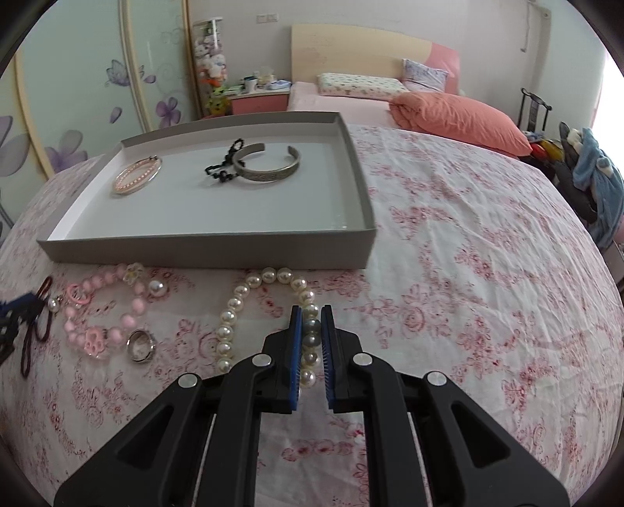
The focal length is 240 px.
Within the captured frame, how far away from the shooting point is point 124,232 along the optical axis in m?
0.171

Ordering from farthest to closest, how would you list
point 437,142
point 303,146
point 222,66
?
point 222,66 → point 437,142 → point 303,146

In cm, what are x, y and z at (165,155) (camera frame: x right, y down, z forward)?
(-19.4, -13.0, 25.8)

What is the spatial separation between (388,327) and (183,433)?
0.370 feet

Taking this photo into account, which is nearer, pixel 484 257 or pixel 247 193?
pixel 484 257

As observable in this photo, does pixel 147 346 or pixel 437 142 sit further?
pixel 437 142

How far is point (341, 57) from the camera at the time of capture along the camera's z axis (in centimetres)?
145.7

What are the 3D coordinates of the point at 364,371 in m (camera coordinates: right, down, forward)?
(0.017, 0.039, 0.072)

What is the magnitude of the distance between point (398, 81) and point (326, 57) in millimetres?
609

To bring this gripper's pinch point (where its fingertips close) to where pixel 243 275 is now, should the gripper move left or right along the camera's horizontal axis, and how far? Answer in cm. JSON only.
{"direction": "left", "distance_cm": 4.4}

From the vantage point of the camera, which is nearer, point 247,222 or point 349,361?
point 349,361

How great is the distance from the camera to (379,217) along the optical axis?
18.3 cm

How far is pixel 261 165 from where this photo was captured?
0.227 metres

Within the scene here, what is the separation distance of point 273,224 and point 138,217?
0.449ft

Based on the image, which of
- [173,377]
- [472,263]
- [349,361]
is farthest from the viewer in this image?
[472,263]

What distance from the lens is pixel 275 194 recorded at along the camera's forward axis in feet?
0.646

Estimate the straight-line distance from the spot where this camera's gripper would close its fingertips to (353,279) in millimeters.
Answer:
36

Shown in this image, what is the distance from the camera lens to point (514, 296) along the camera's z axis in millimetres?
133

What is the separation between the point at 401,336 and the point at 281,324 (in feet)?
0.219

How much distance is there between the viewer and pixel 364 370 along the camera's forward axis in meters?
0.072

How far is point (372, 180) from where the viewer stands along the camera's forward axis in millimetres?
216

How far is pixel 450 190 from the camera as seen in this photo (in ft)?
0.698

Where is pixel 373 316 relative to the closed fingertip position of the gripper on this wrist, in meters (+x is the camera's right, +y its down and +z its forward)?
(0.034, -0.001, 0.001)

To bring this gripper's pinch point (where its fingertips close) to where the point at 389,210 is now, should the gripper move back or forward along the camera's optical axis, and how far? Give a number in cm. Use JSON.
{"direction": "forward", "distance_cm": 5.9}

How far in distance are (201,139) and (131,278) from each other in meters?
0.211

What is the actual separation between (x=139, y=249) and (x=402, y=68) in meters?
2.235

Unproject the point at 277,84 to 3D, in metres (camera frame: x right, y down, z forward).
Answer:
(-0.266, -1.331, 1.547)
